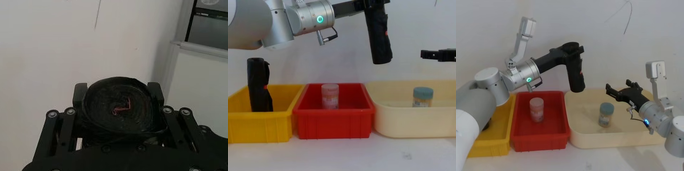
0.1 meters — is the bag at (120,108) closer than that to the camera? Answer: No
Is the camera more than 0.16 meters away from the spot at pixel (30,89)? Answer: Yes
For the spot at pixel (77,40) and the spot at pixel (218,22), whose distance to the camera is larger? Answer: The spot at pixel (218,22)
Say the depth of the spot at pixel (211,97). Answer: 1.073 meters
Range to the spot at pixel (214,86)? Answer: 1.056 meters
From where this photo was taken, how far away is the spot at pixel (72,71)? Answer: 0.364 meters
